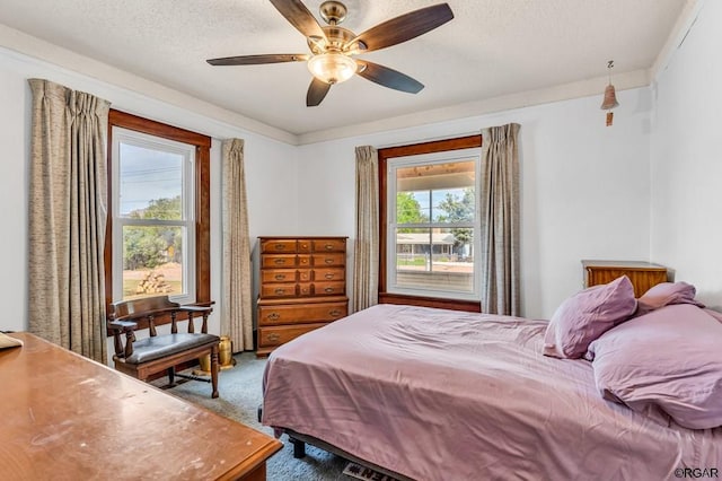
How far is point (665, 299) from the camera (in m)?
1.787
